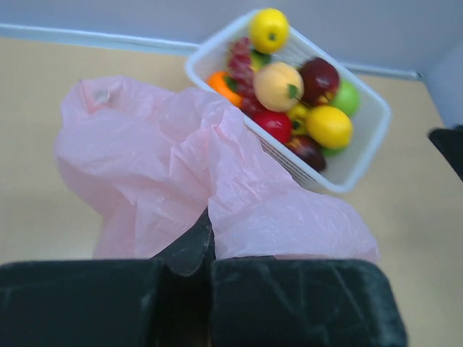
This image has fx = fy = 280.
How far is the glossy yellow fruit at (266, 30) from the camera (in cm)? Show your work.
True size ~ 7.5 cm
Opposite edges: (249, 30), (289, 30)
Apparent size = 289 - 249 = 40 px
Distance from the camera = focal length * true size / apparent size = 280 * 7.5 / 40 = 52.5 cm
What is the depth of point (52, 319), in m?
0.029
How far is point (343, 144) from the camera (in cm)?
48.8
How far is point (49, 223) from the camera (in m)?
0.413
